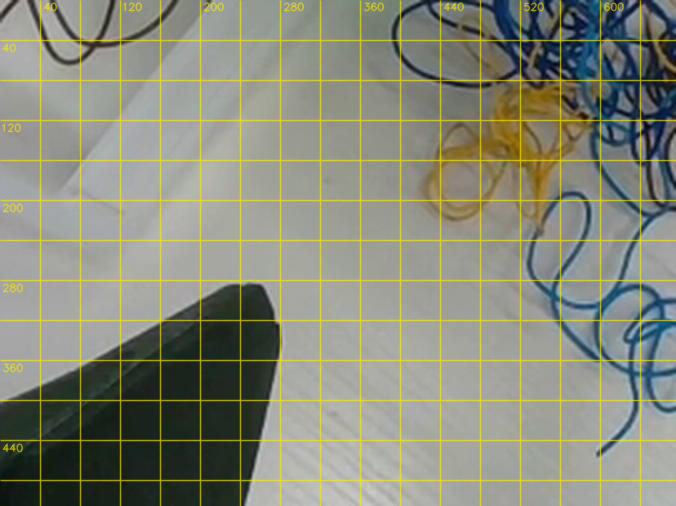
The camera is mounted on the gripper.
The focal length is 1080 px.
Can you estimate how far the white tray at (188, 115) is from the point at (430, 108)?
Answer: Approx. 8.3 centimeters
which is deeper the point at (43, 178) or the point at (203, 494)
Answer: The point at (43, 178)
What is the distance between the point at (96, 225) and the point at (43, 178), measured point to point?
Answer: Approx. 3.7 centimeters
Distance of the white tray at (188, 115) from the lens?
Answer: Approx. 36.6 centimeters
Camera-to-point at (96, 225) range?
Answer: Approx. 36.7 centimeters
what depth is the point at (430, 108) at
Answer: Approx. 38.8 centimeters
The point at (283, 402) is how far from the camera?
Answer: Approx. 39.3 centimeters
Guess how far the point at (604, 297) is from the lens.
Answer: Approx. 37.9 centimeters
